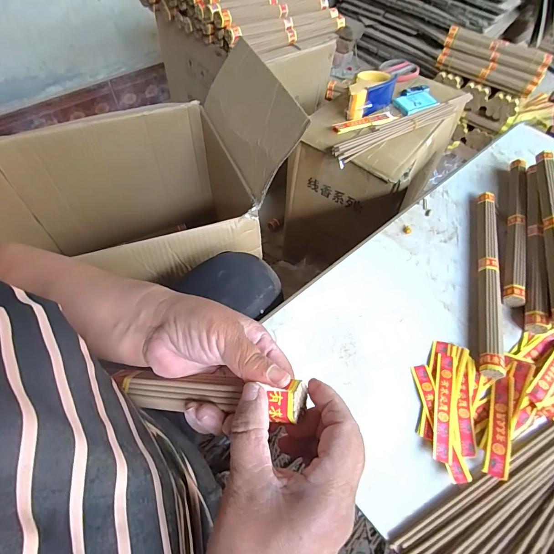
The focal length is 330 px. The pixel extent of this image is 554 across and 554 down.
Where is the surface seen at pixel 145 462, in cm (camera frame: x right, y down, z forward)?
(-7.6, 10.6, 19.2)

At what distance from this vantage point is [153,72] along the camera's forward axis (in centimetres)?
127.6

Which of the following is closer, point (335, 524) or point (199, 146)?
point (335, 524)

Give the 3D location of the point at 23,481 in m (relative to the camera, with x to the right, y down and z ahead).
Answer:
(-0.114, 0.091, 0.150)

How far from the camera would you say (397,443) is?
363 millimetres

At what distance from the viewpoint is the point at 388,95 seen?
2.474 feet

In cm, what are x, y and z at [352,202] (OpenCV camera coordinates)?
(17.2, -16.9, 76.0)

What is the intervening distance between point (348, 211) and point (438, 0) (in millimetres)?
1241

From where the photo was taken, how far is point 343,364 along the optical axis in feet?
1.33

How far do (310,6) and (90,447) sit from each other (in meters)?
1.06

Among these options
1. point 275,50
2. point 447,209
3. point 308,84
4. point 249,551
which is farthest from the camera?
point 308,84

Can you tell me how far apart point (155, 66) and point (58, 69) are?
0.33 meters

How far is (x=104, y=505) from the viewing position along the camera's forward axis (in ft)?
0.56

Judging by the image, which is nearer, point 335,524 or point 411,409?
point 335,524

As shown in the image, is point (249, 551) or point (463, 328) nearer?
point (249, 551)

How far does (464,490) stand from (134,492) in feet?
1.05

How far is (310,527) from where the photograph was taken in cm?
15.3

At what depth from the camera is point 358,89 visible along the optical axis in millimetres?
713

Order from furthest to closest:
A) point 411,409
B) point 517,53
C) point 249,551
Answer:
point 517,53
point 411,409
point 249,551

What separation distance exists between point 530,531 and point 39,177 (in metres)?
0.93

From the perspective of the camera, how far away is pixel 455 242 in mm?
525

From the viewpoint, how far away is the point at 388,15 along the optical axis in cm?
150.4

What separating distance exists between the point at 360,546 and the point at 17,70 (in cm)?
155.4
